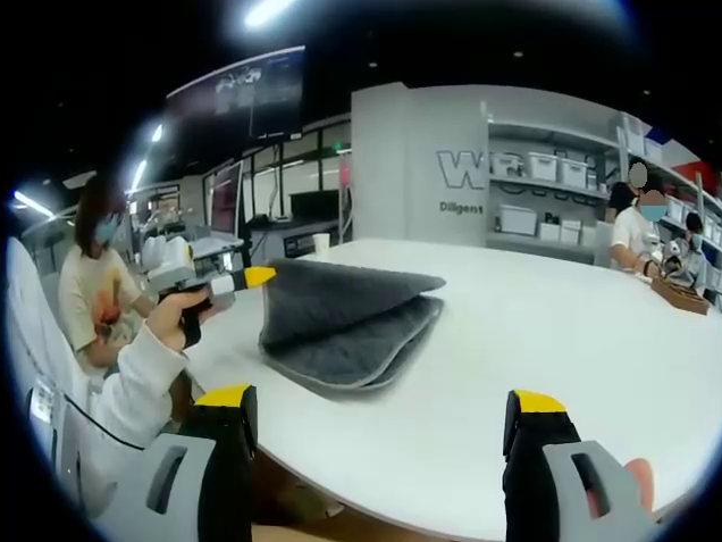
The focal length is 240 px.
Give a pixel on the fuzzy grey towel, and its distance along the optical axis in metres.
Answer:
(344,320), 0.385 metres

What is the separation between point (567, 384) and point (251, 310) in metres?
0.609

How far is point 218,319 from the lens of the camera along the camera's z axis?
17.94 inches

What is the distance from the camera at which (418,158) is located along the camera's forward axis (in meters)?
2.654

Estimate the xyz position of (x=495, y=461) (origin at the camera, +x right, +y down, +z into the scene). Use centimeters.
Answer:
(12.3, 17.8, 14.4)

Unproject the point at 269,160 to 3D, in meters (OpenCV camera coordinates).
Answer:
(-1.872, -2.244, 4.276)

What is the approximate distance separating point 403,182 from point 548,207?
1.778 metres

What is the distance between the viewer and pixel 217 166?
14.435ft

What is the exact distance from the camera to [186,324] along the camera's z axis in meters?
0.246

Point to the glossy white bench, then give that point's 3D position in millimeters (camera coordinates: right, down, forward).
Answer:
(564, 327), at (409, 110, 345)

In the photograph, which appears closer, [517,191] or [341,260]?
[341,260]

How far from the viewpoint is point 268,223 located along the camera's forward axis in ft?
8.841

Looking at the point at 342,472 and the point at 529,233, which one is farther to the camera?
the point at 529,233

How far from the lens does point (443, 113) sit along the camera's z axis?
2.348 meters

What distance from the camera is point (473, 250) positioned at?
3.504ft

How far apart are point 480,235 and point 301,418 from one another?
2807mm

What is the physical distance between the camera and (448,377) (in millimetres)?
279

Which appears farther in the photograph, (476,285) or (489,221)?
(489,221)

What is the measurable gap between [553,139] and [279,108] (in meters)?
2.613
